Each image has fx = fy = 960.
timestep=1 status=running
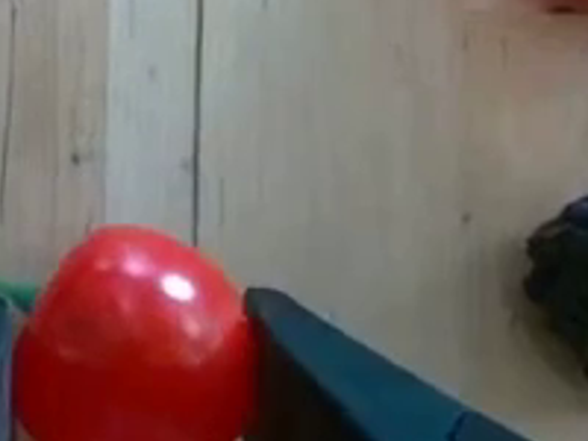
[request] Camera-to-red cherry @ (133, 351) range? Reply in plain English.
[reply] Seen from the camera, the red cherry @ (133, 351) lies at a depth of 95 mm.
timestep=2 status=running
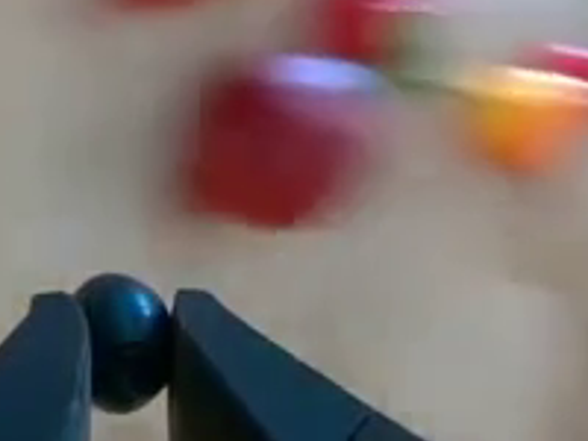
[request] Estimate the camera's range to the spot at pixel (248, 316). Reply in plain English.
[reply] The spot at pixel (248, 316) lies at roughly 276 mm from the camera.
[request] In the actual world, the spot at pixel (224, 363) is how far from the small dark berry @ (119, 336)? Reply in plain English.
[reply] The vector from the spot at pixel (224, 363) to the small dark berry @ (119, 336) has a length of 20 mm.
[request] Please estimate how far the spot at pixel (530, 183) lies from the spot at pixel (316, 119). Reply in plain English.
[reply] In the real scene, the spot at pixel (530, 183) and the spot at pixel (316, 119) are separated by 110 mm, point to point.
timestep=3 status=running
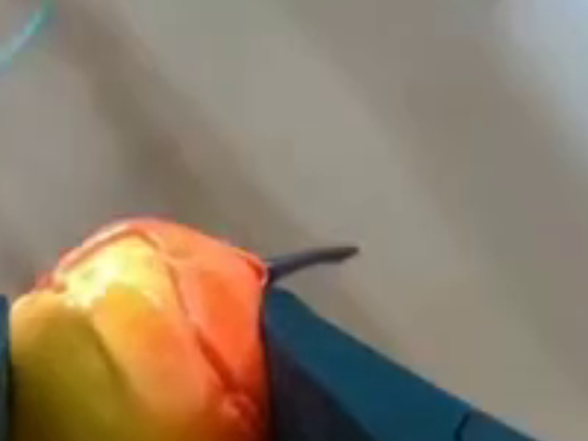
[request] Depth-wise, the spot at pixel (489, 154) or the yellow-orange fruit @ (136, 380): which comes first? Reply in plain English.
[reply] Of the spot at pixel (489, 154) and the yellow-orange fruit @ (136, 380), the lower depth value goes to the yellow-orange fruit @ (136, 380).
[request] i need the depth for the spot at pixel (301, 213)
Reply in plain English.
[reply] Measured from the camera, the spot at pixel (301, 213) is 239 mm away.
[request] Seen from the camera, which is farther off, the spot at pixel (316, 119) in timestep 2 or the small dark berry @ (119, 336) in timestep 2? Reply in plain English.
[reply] Of the spot at pixel (316, 119) in timestep 2 and the small dark berry @ (119, 336) in timestep 2, the more distant from the viewpoint is the spot at pixel (316, 119) in timestep 2.
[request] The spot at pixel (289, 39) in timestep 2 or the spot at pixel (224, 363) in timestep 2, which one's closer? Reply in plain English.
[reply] The spot at pixel (224, 363) in timestep 2 and the spot at pixel (289, 39) in timestep 2 differ in depth, and the closer of them is the spot at pixel (224, 363) in timestep 2.
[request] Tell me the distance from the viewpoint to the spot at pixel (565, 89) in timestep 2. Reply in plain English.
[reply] In camera coordinates, the spot at pixel (565, 89) in timestep 2 has a depth of 303 mm.
